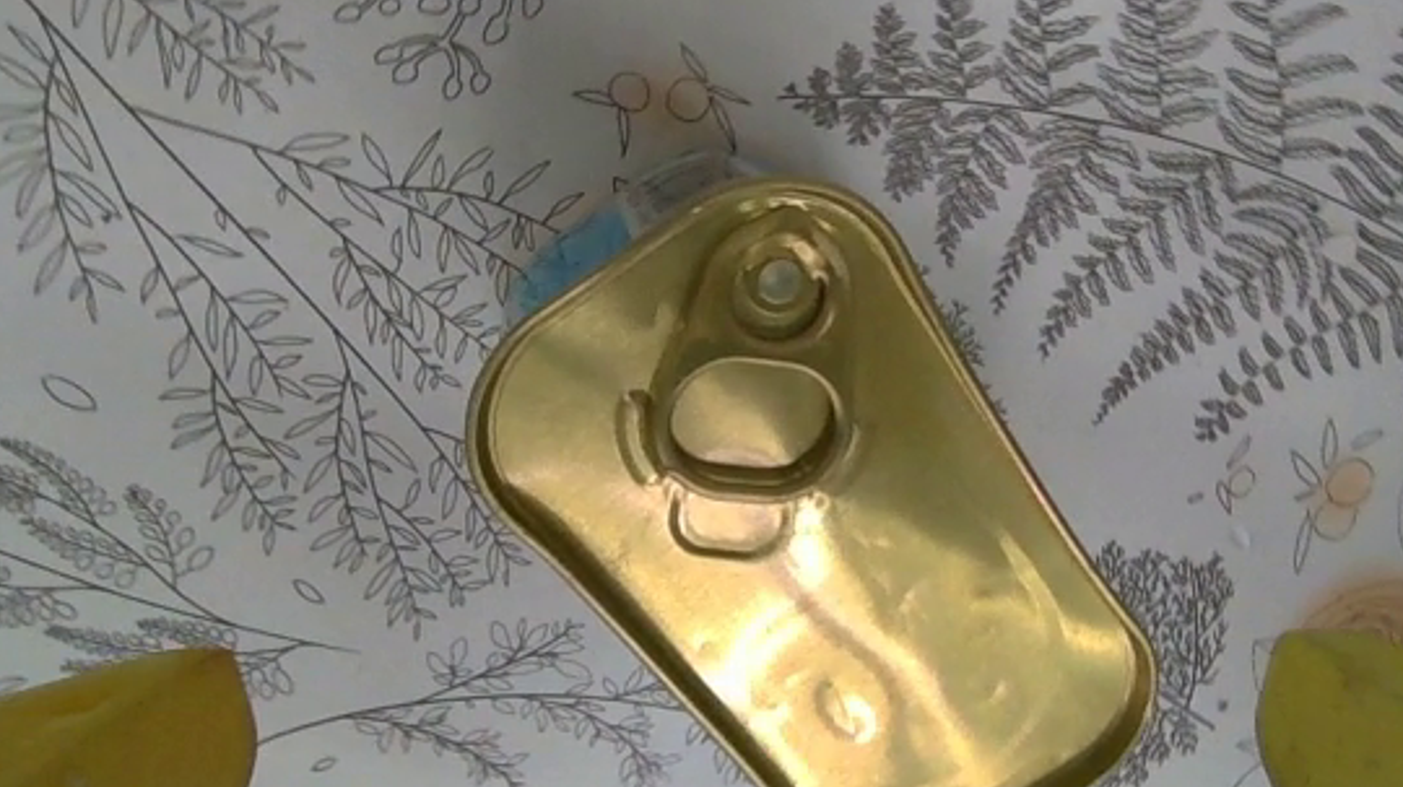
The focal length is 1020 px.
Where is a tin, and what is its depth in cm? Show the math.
Pixel: (739, 432)
Edges: (640, 653), (985, 402)
Size in pixels = √((985 − 640)² + (653 − 402)²) = 427 px
Physical size ≈ 5.2 cm
Depth = focal length × physical size / size in pixels = 1020 × 5.2 / 427 = 12.4 cm
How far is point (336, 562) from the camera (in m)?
0.166
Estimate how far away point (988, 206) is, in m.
0.169
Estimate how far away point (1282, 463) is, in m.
0.195
